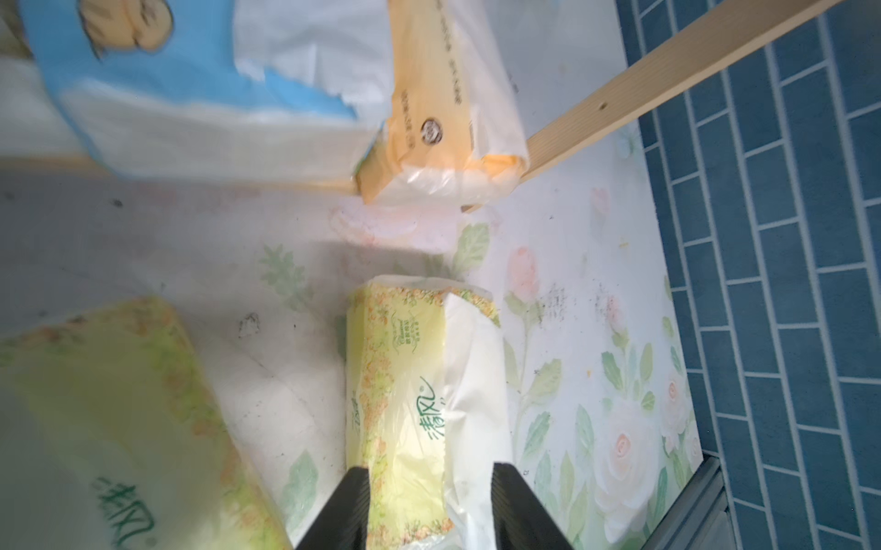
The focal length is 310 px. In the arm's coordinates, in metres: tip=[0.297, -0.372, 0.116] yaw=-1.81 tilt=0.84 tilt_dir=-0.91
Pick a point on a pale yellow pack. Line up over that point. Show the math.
Pale yellow pack: pixel (414, 381)
Spot straight below the gripper: (357, 428)
Offset right in the picture: about 0.024 m
Offset up in the picture: about 0.019 m
Picture right, in the arm's axes = (cos(yaw), sin(yaw)) = (cos(-1.81), sin(-1.81)) = (-0.237, -0.972)
Picture up, in the arm's axes = (-sin(yaw), cos(yaw)) = (0.972, -0.237)
Move = offset right * picture right + offset up * picture up = 0.024 * (-0.237, -0.972) + 0.019 * (0.972, -0.237) = (0.013, -0.028) m
New position = tip + move = (0.297, -0.372) + (0.013, -0.028) = (0.310, -0.400) m
Distance to move = sqrt(0.013^2 + (-0.028)^2) = 0.031 m
Lined up to begin with (within 0.02 m)? 0.031 >= 0.02, so no
